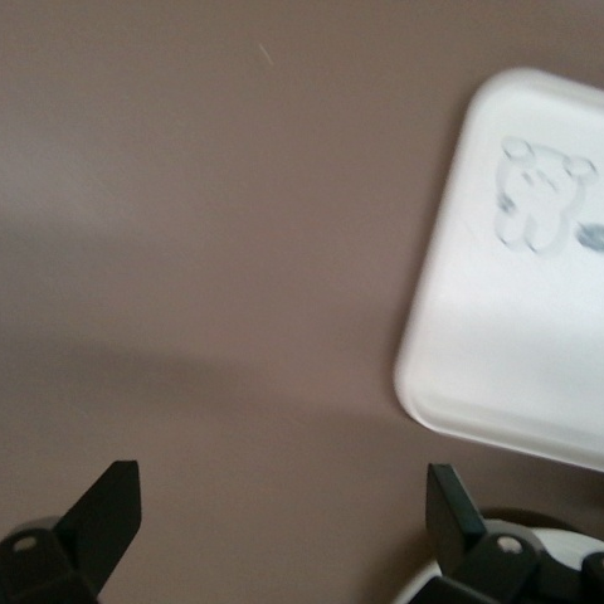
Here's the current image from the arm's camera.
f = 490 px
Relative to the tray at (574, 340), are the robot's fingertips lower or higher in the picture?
Lower
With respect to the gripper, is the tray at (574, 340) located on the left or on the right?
Right
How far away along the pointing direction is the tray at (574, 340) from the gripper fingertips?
About 14.1 centimetres
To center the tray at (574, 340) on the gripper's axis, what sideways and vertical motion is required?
Right: 17.2 centimetres and up: 3.0 centimetres
